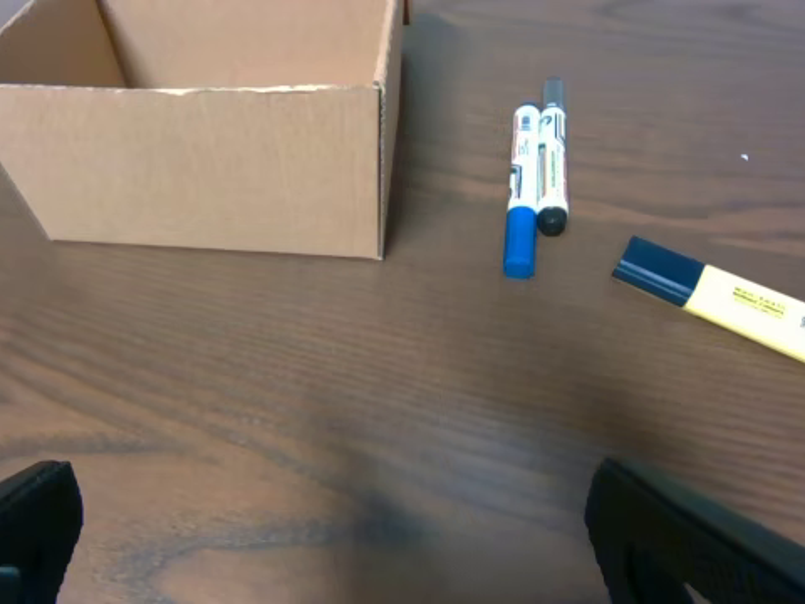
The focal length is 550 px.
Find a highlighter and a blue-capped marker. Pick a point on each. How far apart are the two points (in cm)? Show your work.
Highlighter: at (785, 324), depth ≈ 22.8 cm
Blue-capped marker: at (520, 240), depth ≈ 26.8 cm
Offset across the image ≈ 10.6 cm
Depth offset = 26.8 - 22.8 = 4.0 cm
Total distance = sqrt(offset across the image^2 + depth offset^2) = sqrt(10.6^2 + 4.0^2) = 11.3 cm
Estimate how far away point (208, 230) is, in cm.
28.0
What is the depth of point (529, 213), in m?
0.278
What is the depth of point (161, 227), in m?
0.281
